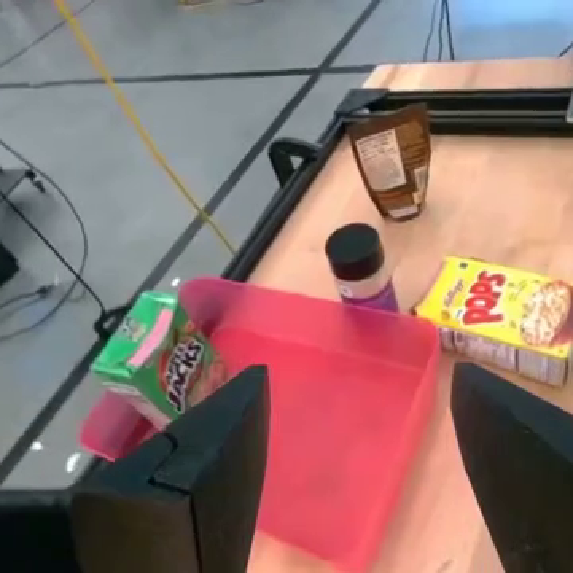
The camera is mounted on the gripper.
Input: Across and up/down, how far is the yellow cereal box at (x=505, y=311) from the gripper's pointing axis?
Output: 14.0 centimetres to the right and 9.5 centimetres down
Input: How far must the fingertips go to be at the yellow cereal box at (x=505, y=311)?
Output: 32.2 centimetres
